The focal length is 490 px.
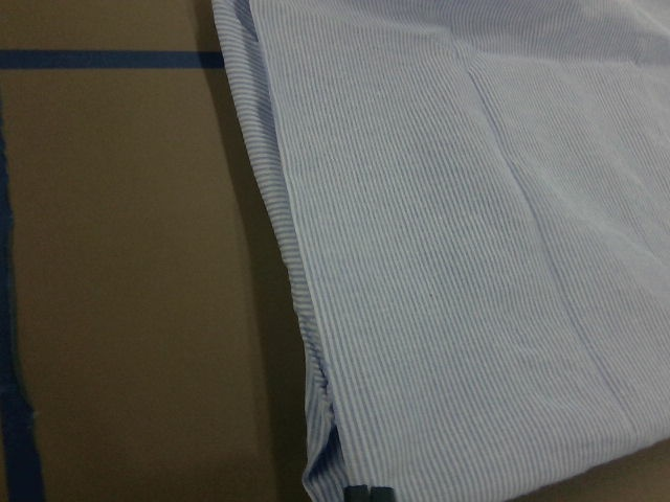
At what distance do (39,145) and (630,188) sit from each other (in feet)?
0.986

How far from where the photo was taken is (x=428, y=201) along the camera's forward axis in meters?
0.216

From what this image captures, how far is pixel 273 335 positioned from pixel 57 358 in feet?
0.253

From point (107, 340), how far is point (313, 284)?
7.8 centimetres

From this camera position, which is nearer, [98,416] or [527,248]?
[98,416]

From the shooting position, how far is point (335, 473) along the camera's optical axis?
17.0 cm

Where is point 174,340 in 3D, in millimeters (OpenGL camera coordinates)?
(-61, -33, -184)

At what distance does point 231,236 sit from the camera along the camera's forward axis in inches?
8.10

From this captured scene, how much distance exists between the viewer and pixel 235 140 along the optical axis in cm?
22.3

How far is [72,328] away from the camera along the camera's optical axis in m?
0.174

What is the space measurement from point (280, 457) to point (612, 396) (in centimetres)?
13.7

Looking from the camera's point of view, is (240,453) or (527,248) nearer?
(240,453)

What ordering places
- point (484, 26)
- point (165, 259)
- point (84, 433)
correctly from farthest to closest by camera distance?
point (484, 26)
point (165, 259)
point (84, 433)

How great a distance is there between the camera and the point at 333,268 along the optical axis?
0.196m

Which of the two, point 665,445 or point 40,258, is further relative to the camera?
point 665,445

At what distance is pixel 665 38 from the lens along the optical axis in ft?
1.135

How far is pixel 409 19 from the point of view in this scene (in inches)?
10.62

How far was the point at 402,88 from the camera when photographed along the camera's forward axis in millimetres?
246

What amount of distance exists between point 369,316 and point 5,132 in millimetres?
161

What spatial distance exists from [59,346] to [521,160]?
22.5cm

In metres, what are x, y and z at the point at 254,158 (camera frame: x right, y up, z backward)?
(-0.036, 0.042, -0.215)

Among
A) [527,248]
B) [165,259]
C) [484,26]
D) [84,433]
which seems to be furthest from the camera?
[484,26]

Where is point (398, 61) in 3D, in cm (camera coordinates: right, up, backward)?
(3.3, 10.1, -25.4)
